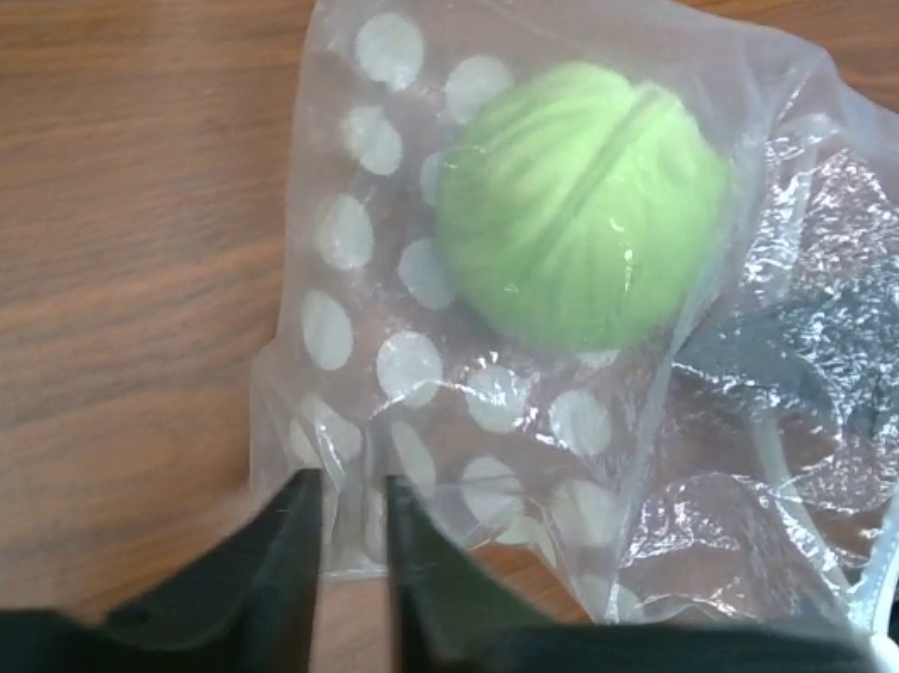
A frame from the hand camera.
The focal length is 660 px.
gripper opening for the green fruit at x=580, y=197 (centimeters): 10
